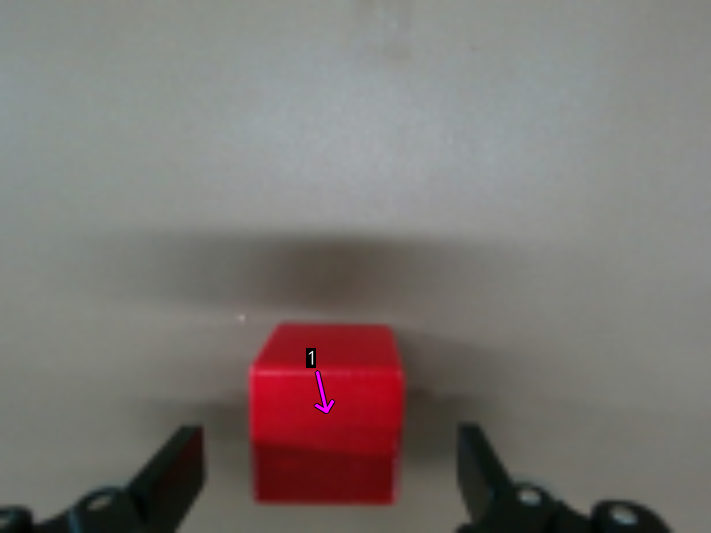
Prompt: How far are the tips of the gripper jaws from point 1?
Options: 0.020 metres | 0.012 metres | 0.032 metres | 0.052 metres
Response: 0.032 metres

